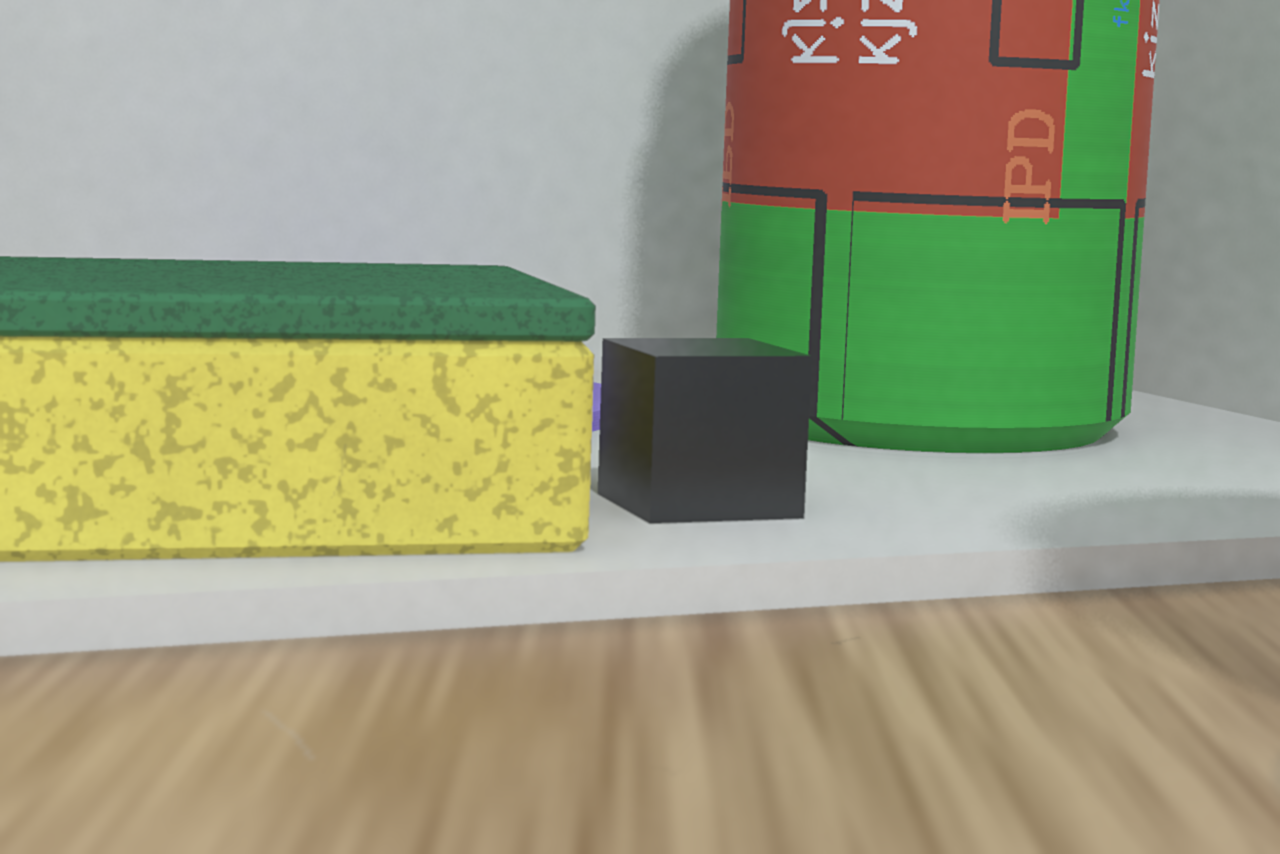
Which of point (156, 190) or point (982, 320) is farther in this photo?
point (156, 190)

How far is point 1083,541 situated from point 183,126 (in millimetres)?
249

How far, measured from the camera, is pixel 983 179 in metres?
0.385

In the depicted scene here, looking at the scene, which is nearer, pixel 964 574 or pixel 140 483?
pixel 140 483

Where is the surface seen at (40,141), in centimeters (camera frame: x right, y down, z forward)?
(-13.5, -6.4, 45.8)

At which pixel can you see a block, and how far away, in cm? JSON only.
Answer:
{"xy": [704, 429], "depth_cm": 31.6}

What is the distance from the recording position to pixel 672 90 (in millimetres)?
512

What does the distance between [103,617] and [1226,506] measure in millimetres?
193

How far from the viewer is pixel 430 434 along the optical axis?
28.3cm

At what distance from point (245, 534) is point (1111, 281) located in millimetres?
198

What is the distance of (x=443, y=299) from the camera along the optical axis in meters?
0.281

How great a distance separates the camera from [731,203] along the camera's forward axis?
0.418 metres

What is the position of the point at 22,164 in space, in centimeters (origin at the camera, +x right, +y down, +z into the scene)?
(-13.9, -5.9, 45.7)

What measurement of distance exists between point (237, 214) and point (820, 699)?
27.2 centimetres

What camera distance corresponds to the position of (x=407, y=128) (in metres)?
0.489

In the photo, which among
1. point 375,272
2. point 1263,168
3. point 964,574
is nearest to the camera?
point 964,574

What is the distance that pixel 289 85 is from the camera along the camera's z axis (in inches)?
18.76

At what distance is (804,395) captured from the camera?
32.1cm
